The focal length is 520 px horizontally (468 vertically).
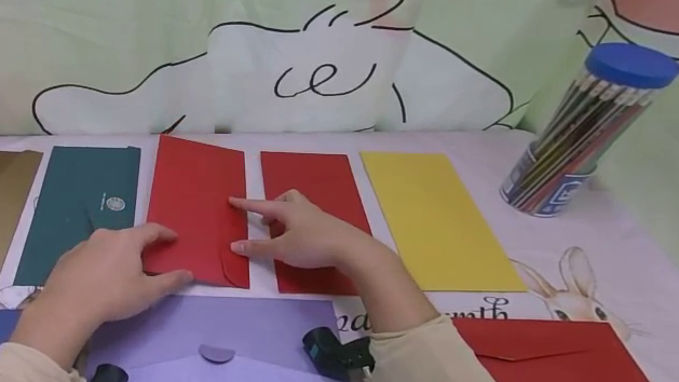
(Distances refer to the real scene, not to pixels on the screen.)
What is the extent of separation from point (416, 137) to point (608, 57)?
0.24 metres

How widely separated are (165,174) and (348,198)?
0.692 feet

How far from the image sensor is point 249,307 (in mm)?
481

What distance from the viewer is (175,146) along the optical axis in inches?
23.49

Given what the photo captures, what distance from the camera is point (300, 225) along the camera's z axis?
1.554 ft

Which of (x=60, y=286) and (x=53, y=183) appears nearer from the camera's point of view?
(x=60, y=286)

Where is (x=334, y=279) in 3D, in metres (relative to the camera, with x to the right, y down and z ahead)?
(-0.007, 0.096, 0.531)

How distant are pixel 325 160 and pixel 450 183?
0.15 meters

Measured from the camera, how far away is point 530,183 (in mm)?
652

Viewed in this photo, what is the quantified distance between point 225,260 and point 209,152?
0.17 meters

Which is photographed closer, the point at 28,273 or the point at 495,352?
the point at 28,273

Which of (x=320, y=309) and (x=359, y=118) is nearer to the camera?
(x=320, y=309)

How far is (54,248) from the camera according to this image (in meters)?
0.47

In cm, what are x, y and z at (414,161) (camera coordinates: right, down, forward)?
(8.9, -4.1, 70.0)

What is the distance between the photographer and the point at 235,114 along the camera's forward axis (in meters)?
0.66

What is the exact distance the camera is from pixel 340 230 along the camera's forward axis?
45.9 centimetres

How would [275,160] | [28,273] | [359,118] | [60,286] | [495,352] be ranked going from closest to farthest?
[60,286]
[28,273]
[495,352]
[275,160]
[359,118]

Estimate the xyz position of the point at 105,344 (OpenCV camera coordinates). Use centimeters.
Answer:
(-19.5, 14.7, 41.3)

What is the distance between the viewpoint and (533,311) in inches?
22.27

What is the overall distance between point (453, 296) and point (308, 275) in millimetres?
138

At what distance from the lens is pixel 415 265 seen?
1.866 ft

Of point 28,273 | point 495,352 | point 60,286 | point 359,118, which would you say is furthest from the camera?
point 359,118

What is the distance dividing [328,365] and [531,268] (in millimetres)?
261
